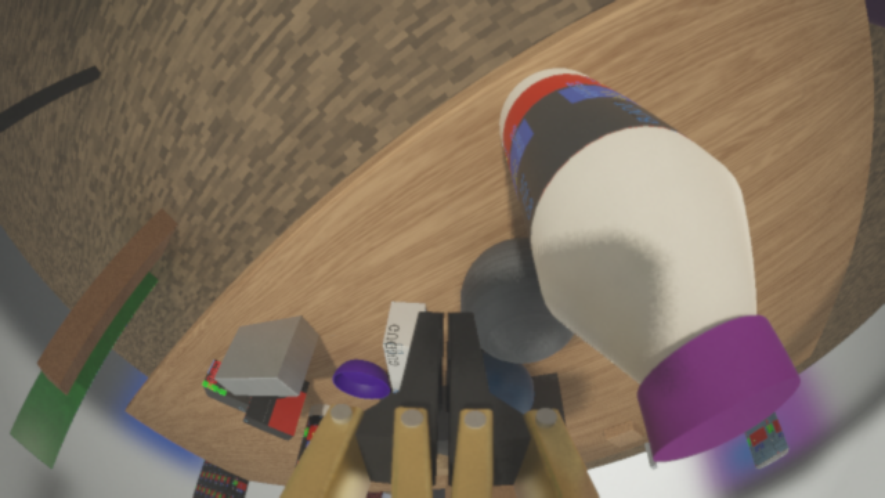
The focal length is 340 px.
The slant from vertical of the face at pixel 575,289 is 29°.
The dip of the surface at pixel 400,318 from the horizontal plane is 90°.
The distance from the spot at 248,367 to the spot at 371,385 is 123 millimeters.
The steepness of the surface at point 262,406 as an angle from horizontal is 90°.
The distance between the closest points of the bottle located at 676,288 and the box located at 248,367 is 193 millimeters.
